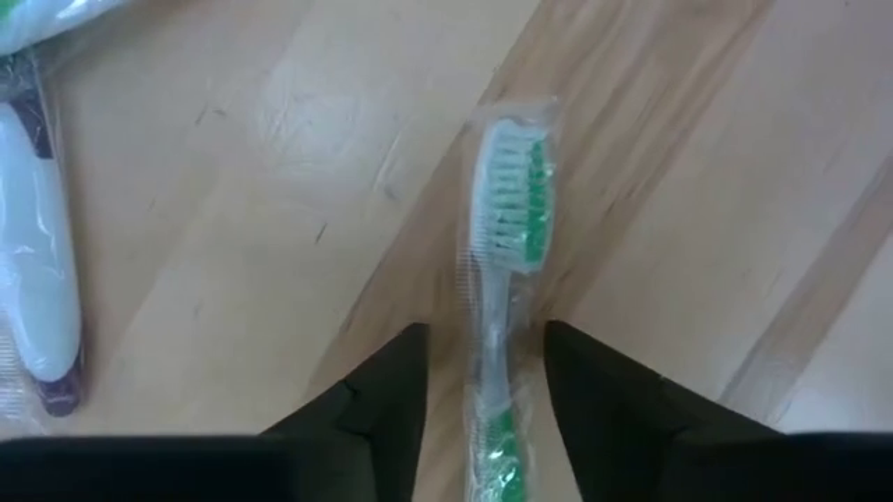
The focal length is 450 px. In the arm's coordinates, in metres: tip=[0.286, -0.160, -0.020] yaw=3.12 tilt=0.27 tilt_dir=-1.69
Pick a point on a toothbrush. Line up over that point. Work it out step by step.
Toothbrush: at (512, 169)
Going straight down, the gripper lands at: (491, 334)
Offset right in the picture ~ 0.002 m
Offset up in the picture ~ 0.037 m
Picture right, in the arm's axes = (cos(yaw), sin(yaw)) = (cos(3.12), sin(3.12)) = (-1.000, 0.022)
Picture up, in the arm's axes = (-sin(yaw), cos(yaw)) = (-0.022, -1.000)
Move = offset right * picture right + offset up * picture up = 0.002 * (-1.000, 0.022) + 0.037 * (-0.022, -1.000) = (-0.003, -0.037) m
New position = tip + move = (0.286, -0.160) + (-0.003, -0.037) = (0.283, -0.197) m
Length of the move = sqrt((-0.003)**2 + (-0.037)**2) = 0.037 m
Lined up to begin with (within 0.02 m)? 0.037 >= 0.02, so no
